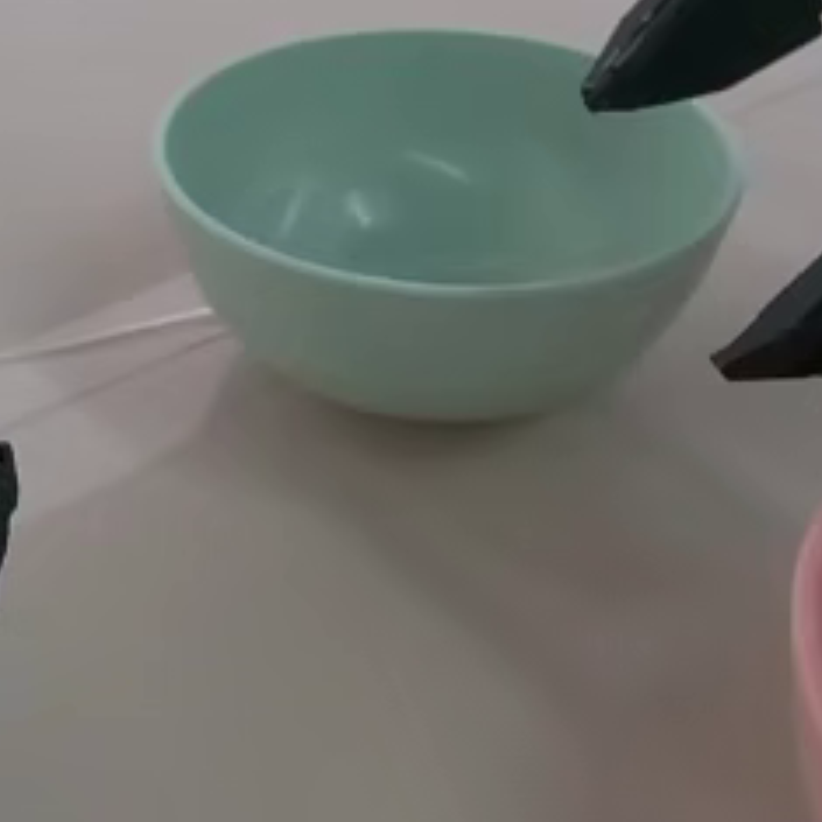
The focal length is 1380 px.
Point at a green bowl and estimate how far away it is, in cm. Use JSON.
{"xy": [428, 236], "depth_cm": 38.9}
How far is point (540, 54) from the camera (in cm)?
39.0
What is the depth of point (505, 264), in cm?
37.8
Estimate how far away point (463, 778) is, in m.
0.24
